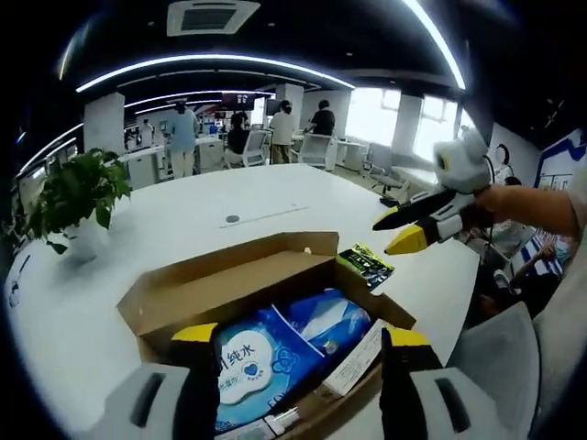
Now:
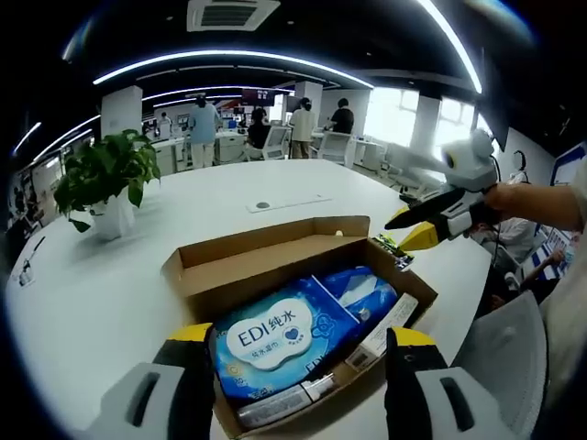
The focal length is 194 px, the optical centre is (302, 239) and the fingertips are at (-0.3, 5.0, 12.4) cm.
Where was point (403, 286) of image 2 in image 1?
[377, 310]
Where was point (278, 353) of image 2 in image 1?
[238, 388]
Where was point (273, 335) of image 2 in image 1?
[232, 370]
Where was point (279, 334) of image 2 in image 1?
[238, 369]
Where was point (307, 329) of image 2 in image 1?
[267, 365]
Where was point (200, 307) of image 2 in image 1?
[159, 342]
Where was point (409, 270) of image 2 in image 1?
[383, 294]
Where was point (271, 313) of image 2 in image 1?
[229, 347]
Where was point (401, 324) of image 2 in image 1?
[372, 355]
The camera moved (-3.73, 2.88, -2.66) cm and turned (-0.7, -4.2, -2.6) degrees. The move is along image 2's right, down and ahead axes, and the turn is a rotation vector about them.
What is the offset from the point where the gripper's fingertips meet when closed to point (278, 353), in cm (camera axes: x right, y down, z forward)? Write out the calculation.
In image 1: (238, 388)
Lens distortion: too large to triangulate
Depth ≈ 18.7 cm
Right of the camera ≈ -2.7 cm
Down from the camera ≈ 12.6 cm
From the fingertips = (right, down, depth) - fingertips = (-2.7, 12.6, 18.7) - (-0.3, 5.0, 12.4) = (-2.4, 7.6, 6.3) cm
Would the fingertips close on that exact spot? no
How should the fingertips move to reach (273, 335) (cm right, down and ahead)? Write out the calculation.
In image 1: (232, 370)
Lens distortion: too large to triangulate
Depth ≈ 20.3 cm
Right of the camera ≈ -3.4 cm
Down from the camera ≈ 11.0 cm
From the fingertips = (right, down, depth) - fingertips = (-3.4, 11.0, 20.3) - (-0.3, 5.0, 12.4) = (-3.1, 6.0, 7.9) cm
Would the fingertips close on that exact spot? no
